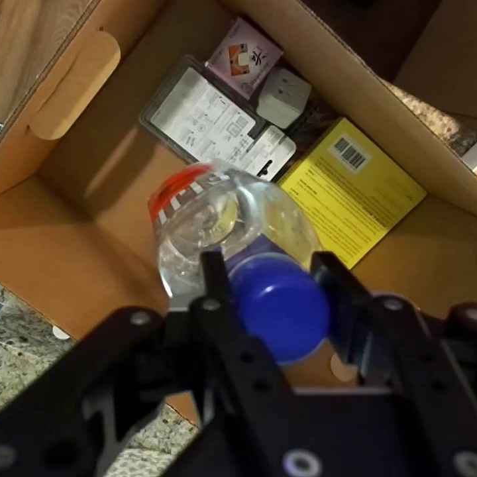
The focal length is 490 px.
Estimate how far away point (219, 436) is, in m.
0.085
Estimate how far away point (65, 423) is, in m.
0.086
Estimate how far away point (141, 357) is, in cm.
11.2
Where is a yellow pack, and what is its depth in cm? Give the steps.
Pixel: (351, 187)
Endpoints: (307, 155), (387, 231)
Apparent span = √((387 - 307)² + (231 - 155)²) = 110 px
Actual span ≈ 13.8 cm
Distance = focal length × actual span / apparent span = 490 × 13.8 / 110 = 61.5 cm
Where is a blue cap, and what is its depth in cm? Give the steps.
Pixel: (277, 293)
Endpoints: (247, 260), (314, 349)
Apparent span = √((314 - 247)² + (349 - 260)²) = 111 px
Actual span ≈ 3.5 cm
Distance = focal length × actual span / apparent span = 490 × 3.5 / 111 = 15.5 cm
